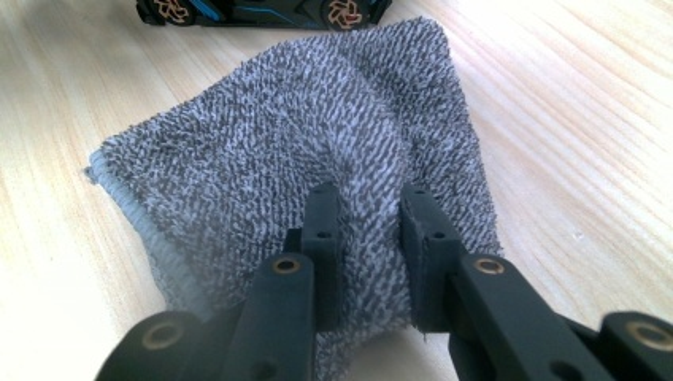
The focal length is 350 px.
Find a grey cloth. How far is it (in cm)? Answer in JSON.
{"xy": [302, 143], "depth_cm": 9.4}
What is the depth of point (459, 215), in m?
0.090
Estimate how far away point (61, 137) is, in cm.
16.1
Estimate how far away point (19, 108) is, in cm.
17.0
